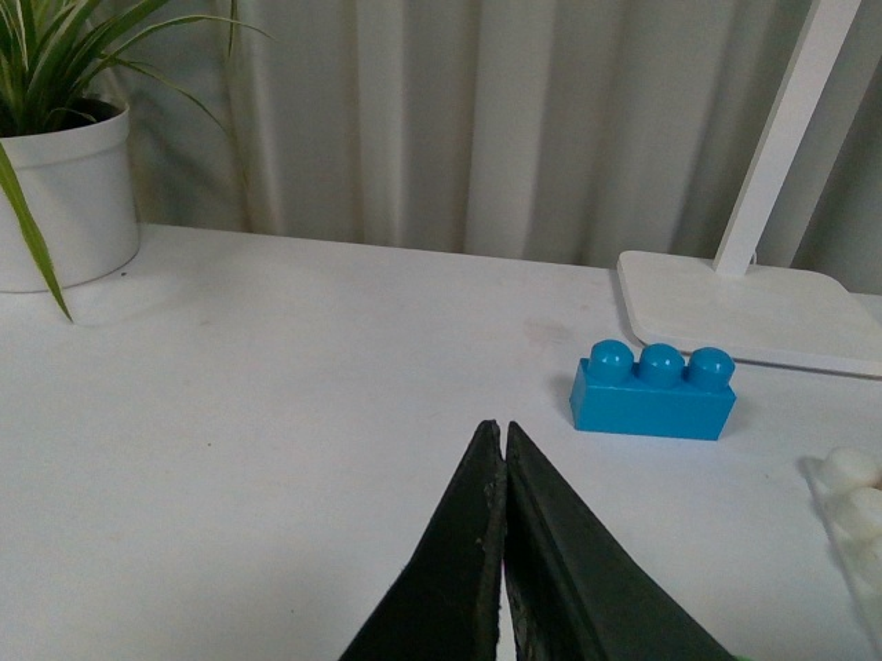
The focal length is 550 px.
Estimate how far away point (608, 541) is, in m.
0.07
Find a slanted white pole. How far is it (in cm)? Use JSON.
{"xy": [822, 37], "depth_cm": 42.3}
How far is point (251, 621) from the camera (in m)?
0.25
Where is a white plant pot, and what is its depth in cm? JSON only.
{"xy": [75, 178], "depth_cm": 44.3}
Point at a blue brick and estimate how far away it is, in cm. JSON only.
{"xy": [659, 395], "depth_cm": 35.0}
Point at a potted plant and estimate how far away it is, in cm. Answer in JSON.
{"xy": [59, 44], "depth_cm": 44.3}
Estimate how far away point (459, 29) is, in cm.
55.5
